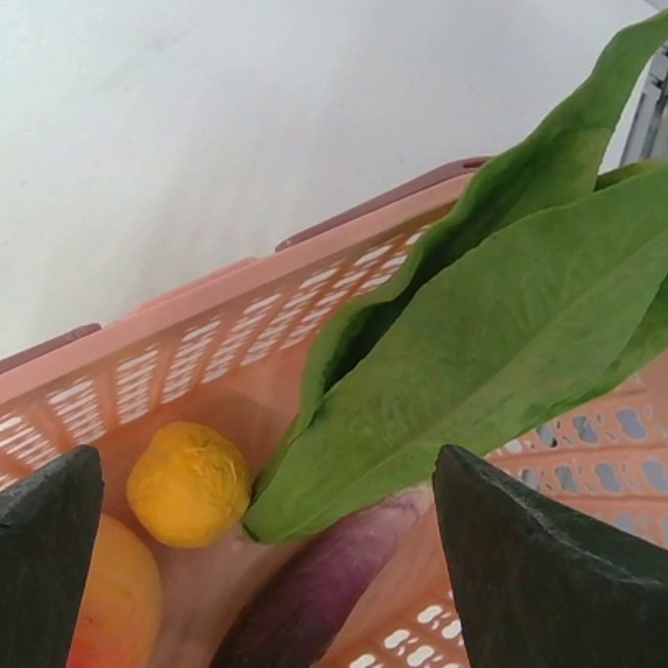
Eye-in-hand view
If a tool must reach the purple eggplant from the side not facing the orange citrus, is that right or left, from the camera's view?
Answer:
right
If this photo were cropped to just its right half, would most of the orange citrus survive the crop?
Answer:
no
